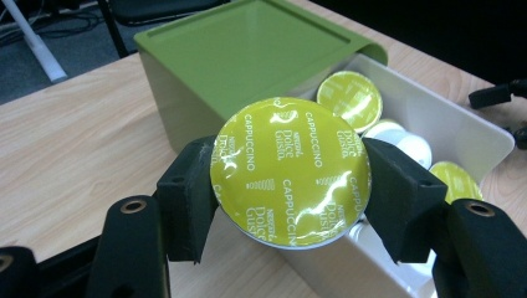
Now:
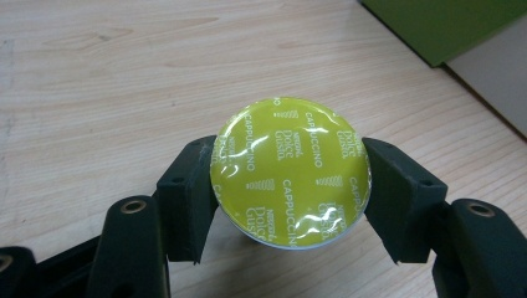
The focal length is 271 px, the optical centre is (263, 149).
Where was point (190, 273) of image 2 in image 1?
out of view
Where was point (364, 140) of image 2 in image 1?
on the gripper
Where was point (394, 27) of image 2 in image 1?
hidden
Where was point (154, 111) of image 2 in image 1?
out of view
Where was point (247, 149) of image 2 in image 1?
moved
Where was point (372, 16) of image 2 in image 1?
hidden
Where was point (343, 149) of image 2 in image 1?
moved
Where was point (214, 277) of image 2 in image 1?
out of view
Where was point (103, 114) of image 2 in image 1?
out of view
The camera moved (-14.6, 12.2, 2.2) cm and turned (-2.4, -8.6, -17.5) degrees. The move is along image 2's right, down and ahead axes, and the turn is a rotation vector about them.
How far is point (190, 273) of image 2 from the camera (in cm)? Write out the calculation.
Match in image 1: out of view, so can't triangulate
Depth: about 12.1 cm
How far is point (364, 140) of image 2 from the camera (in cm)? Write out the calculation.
Match in image 1: it moves with the camera, so can't triangulate
Depth: about 10.0 cm
